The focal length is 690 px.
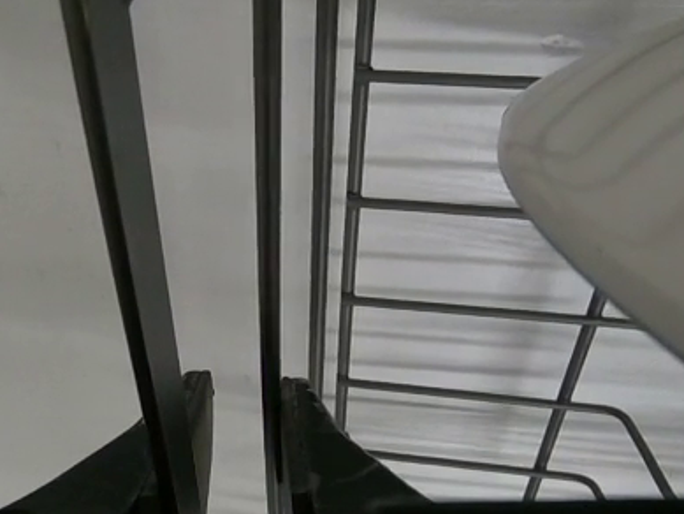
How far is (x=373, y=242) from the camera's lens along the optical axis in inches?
7.67

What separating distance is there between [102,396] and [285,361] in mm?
73

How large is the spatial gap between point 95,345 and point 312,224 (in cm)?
9.4

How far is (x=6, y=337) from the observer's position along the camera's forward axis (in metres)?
0.227

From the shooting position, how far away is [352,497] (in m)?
0.078

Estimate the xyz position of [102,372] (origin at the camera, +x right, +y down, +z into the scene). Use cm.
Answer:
(-8.5, 4.1, 23.4)

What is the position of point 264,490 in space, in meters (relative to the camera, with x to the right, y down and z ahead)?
(-0.031, 0.093, 0.268)

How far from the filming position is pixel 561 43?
161mm

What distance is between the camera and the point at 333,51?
158 mm

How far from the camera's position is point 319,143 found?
0.169 meters

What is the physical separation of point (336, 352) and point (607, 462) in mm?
105

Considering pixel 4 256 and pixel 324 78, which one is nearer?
pixel 324 78

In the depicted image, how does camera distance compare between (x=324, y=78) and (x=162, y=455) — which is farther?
(x=324, y=78)

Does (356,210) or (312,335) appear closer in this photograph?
(356,210)

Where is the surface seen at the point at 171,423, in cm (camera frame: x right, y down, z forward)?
(-2.1, 2.0, 8.1)

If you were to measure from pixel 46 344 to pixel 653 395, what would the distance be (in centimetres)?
20.0

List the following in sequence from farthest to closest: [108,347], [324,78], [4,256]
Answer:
[108,347] > [4,256] > [324,78]

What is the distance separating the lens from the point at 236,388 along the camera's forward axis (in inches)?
9.19

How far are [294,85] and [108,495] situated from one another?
11.6cm

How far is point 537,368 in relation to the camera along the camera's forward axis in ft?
0.720

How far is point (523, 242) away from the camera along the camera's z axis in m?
0.192

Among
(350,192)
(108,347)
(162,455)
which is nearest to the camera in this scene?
(162,455)

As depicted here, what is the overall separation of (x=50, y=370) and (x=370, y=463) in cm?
18.1
